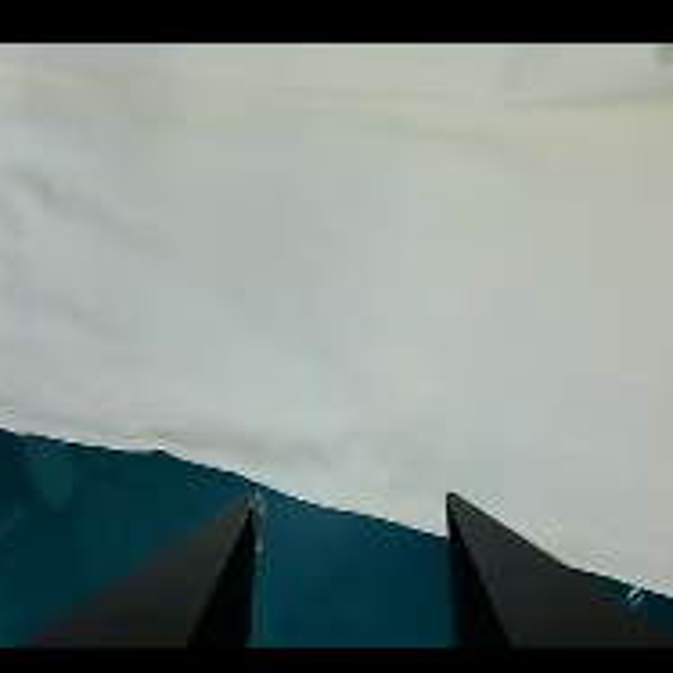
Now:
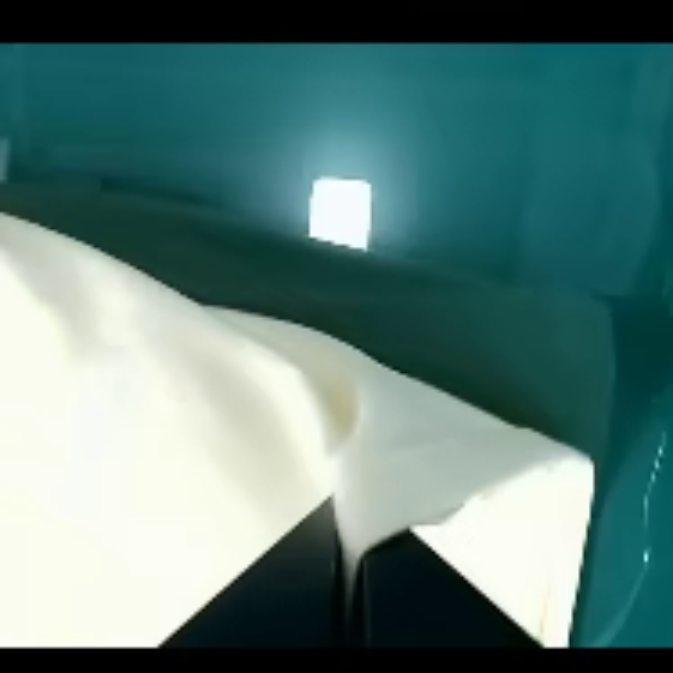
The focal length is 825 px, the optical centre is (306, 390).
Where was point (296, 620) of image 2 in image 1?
on the gripper
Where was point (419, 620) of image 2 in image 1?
on the gripper
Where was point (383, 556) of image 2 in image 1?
on the gripper
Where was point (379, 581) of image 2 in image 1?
on the gripper
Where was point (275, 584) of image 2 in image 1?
on the gripper
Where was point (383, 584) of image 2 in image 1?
on the gripper
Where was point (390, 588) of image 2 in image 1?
on the gripper
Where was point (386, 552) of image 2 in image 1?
on the gripper
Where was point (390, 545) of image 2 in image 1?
on the gripper
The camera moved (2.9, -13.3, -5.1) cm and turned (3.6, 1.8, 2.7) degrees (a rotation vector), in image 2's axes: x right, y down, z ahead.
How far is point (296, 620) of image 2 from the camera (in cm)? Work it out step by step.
In image 1: it moves with the camera, so can't triangulate
Depth ~ 11.1 cm
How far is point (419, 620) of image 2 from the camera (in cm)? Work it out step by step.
In image 1: it moves with the camera, so can't triangulate
Depth ~ 11.2 cm
